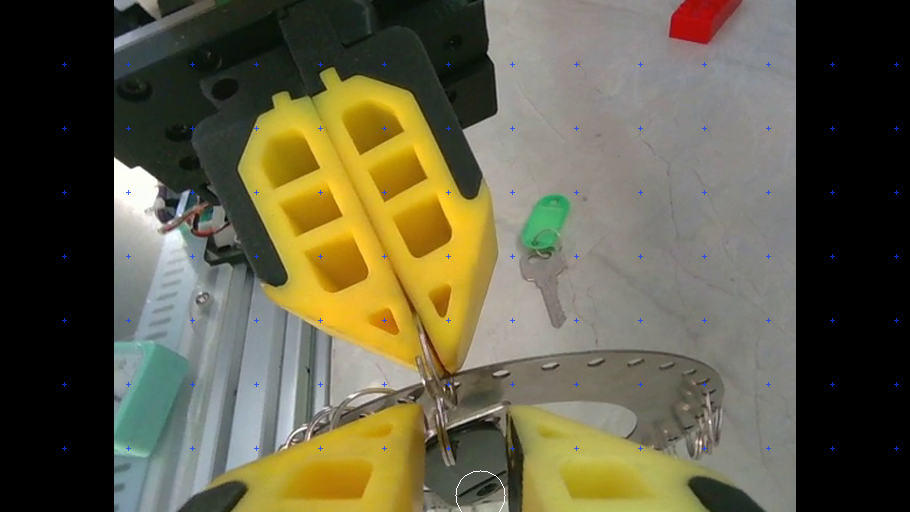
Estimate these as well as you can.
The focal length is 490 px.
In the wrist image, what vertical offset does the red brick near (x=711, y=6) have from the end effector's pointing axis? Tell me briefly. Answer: 7.4 centimeters up in the tool frame.
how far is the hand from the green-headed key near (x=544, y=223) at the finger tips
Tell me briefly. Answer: 22.8 centimeters away.
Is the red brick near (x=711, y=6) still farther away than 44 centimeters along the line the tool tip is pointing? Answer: No
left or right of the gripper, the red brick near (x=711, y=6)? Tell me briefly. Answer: From what I can see, right.
